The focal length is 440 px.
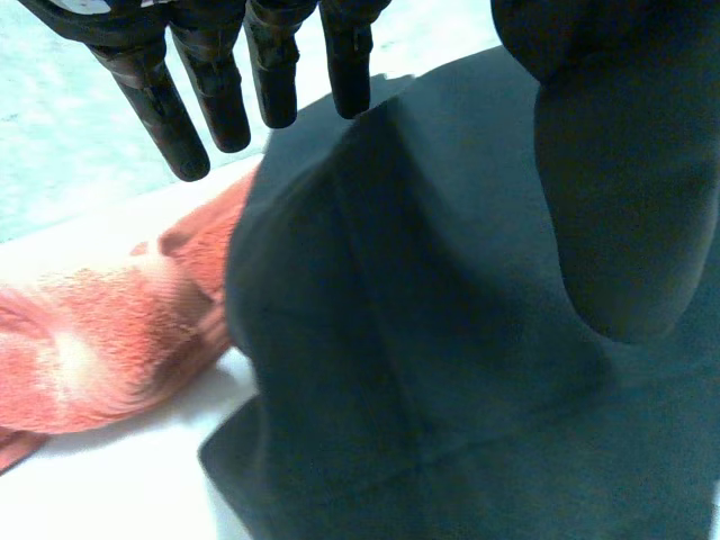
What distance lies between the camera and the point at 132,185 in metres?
0.645

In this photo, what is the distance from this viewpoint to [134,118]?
62.0 centimetres

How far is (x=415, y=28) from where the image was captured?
79.5 cm

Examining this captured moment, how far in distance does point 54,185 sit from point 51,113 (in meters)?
0.094

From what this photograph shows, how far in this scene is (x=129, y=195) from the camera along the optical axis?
650 millimetres

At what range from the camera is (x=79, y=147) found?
59.8 centimetres

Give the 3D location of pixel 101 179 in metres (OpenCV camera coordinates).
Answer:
(-0.368, -0.134, 0.623)

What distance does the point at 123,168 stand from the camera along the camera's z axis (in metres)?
0.632

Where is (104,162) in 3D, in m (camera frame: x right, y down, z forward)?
(-0.362, -0.157, 0.618)

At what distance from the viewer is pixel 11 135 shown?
557 mm

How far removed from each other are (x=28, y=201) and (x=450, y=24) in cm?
76.0

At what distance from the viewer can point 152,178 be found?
2.153ft

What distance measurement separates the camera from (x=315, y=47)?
71.5 centimetres

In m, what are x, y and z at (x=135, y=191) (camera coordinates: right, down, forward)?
(-0.334, -0.122, 0.651)

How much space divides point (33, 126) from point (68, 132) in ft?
0.123

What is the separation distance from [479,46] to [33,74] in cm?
75.5
